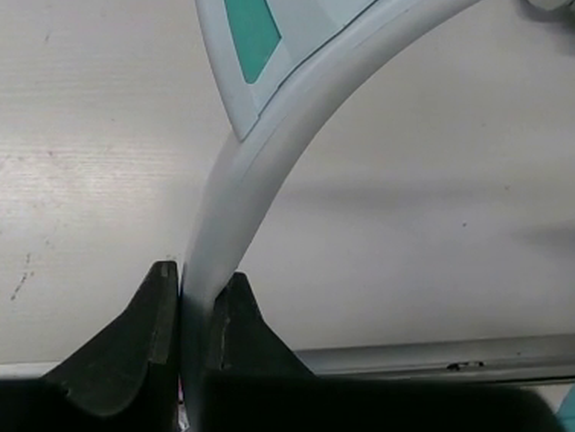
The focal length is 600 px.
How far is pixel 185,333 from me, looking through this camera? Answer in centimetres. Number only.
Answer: 11.6
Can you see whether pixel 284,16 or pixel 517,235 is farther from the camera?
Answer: pixel 517,235
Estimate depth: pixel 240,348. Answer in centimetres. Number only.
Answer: 9.1
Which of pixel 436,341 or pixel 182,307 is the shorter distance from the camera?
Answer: pixel 182,307
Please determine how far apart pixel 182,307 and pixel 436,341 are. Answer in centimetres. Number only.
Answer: 47.6
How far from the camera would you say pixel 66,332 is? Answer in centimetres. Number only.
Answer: 48.5
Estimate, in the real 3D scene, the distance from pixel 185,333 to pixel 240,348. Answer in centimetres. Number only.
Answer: 2.8
